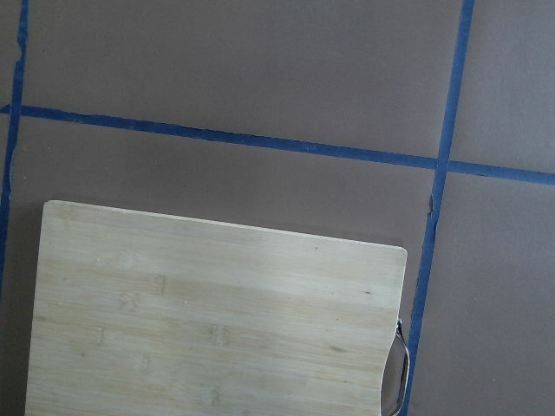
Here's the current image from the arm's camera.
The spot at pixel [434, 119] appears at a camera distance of 36.3 centimeters.
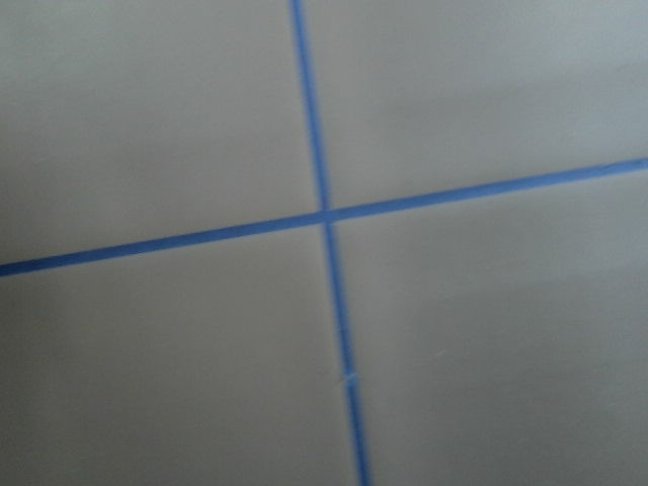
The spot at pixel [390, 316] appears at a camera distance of 42.1 centimeters.
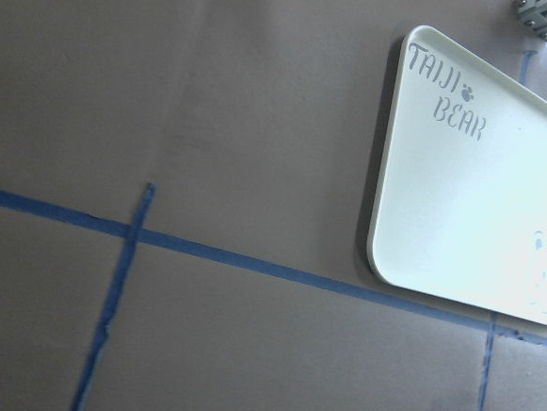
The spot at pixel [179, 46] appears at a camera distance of 33.1 centimeters.
